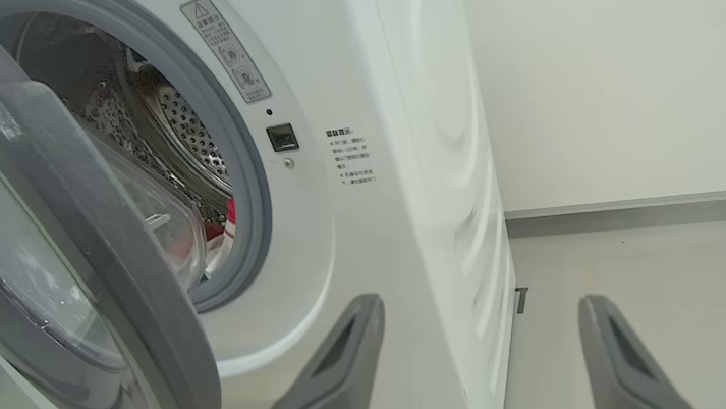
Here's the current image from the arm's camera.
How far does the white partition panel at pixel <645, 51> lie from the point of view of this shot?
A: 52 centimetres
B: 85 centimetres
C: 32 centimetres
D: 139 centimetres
B
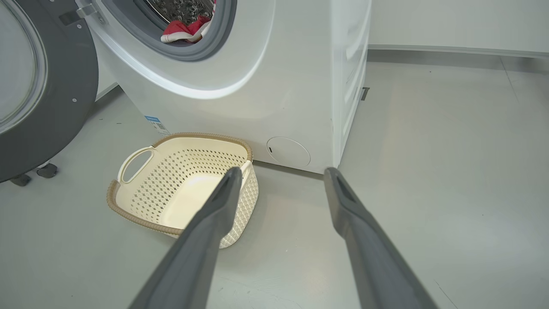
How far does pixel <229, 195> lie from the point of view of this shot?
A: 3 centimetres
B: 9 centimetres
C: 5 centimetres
B
